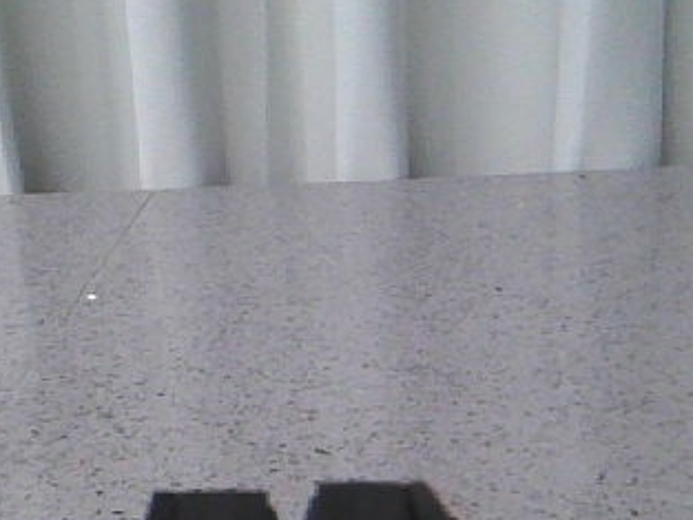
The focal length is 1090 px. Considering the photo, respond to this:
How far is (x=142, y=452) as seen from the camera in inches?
14.75

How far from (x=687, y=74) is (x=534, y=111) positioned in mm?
97

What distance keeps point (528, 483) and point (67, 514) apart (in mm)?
145

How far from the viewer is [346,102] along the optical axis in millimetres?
711

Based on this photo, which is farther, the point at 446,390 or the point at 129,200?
the point at 129,200

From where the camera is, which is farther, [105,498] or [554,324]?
[554,324]

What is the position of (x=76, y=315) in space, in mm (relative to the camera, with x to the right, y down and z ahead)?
(-126, 26, 502)

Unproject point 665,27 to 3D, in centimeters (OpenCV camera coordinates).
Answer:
(20.0, -14.7, 71.2)

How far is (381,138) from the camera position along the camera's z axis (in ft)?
2.36

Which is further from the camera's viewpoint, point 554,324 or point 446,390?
point 554,324

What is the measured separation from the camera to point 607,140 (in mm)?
720

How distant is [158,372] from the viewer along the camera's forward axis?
0.44 m

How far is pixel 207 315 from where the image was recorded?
497 mm

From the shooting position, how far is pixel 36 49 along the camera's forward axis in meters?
0.73

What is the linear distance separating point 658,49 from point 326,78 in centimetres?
20.8

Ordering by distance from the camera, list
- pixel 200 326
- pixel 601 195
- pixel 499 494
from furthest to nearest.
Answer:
pixel 601 195 → pixel 200 326 → pixel 499 494

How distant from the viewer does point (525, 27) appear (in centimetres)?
70.2

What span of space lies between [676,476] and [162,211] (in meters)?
0.40

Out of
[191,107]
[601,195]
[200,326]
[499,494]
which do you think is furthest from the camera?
[191,107]

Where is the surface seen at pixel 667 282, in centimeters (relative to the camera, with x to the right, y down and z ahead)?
(14.7, 1.0, 51.7)

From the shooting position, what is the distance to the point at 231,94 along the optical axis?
737 millimetres

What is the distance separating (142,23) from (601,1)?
0.938 feet

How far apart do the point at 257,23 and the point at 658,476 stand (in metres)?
0.46
